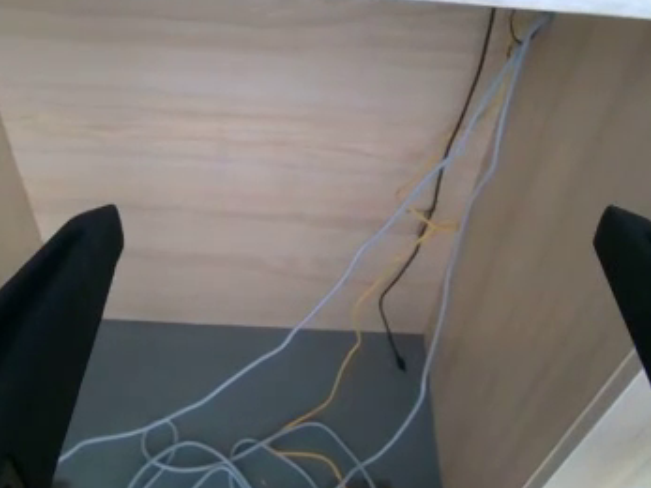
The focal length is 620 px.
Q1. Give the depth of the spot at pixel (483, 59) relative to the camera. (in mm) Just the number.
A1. 865

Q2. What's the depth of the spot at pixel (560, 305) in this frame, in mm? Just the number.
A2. 716

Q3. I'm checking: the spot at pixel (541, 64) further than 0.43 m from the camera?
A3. yep

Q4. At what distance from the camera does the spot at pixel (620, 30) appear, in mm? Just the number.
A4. 624

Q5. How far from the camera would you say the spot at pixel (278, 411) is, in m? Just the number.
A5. 1.173

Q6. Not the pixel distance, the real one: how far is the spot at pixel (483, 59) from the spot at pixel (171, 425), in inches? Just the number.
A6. 31.9

